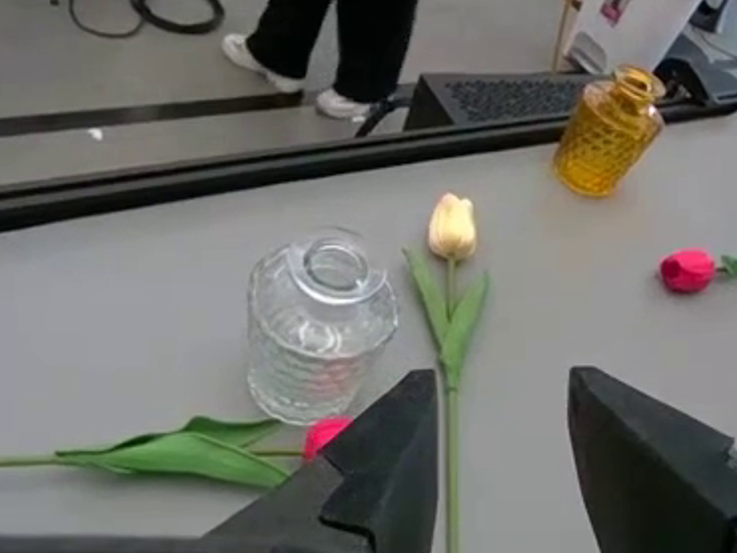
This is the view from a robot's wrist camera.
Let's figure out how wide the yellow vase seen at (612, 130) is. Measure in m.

0.066 metres

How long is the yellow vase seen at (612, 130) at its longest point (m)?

It comes to about 0.111 metres.

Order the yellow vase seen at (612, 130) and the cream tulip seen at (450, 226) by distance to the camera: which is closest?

Looks like the cream tulip.

